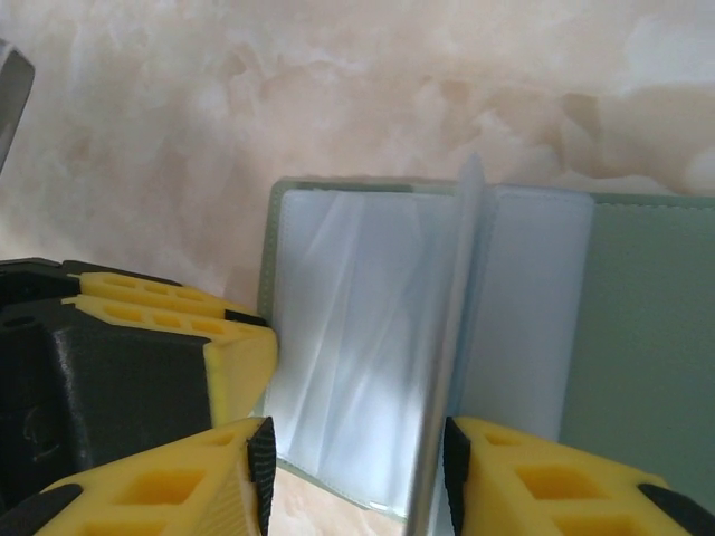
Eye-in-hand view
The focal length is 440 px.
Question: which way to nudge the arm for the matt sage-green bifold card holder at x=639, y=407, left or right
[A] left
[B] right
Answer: B

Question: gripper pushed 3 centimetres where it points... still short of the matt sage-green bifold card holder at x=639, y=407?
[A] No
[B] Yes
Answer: A

